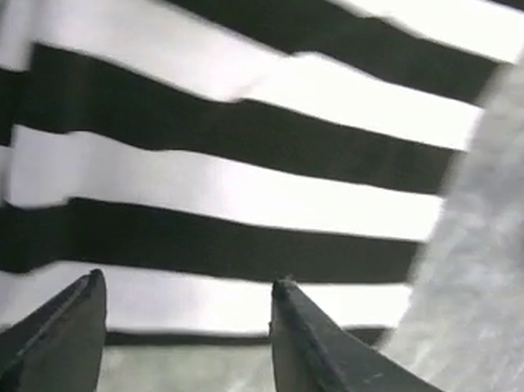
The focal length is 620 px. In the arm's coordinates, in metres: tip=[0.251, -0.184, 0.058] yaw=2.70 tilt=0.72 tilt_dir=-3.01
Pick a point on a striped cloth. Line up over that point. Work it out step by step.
Striped cloth: at (257, 27)
Going straight down, the gripper lands at: (106, 220)
Gap right in the picture: about 0.046 m
Gap up in the picture: about 0.050 m
Picture right, in the arm's axes = (cos(yaw), sin(yaw)) = (cos(2.70), sin(2.70)) = (-0.904, 0.427)
Picture up, in the arm's axes = (-sin(yaw), cos(yaw)) = (-0.427, -0.904)
Move = gap right * picture right + gap up * picture up = 0.046 * (-0.904, 0.427) + 0.050 * (-0.427, -0.904) = (-0.063, -0.026) m
New position = tip + move = (0.251, -0.184) + (-0.063, -0.026) = (0.188, -0.210) m
Distance to move = sqrt((-0.063)^2 + (-0.026)^2) = 0.068 m
Already lined up (within 0.02 m)? 0.068 >= 0.02, so no
